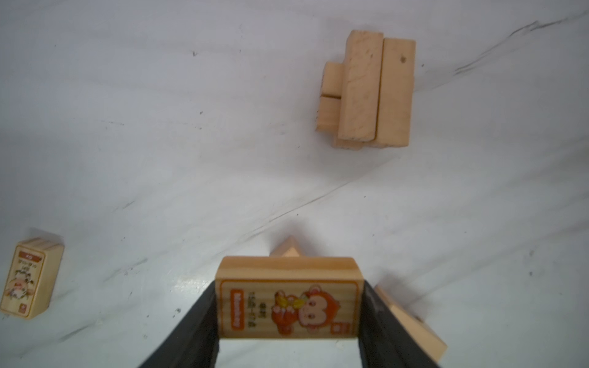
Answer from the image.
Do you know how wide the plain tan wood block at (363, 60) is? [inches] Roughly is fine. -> 1 in.
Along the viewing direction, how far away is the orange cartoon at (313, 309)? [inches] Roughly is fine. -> 3 in.
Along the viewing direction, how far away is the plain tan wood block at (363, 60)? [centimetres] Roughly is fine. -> 15 cm.
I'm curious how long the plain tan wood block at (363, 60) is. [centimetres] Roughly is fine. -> 8 cm.
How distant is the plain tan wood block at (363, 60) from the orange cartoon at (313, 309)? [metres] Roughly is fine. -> 0.16 m.
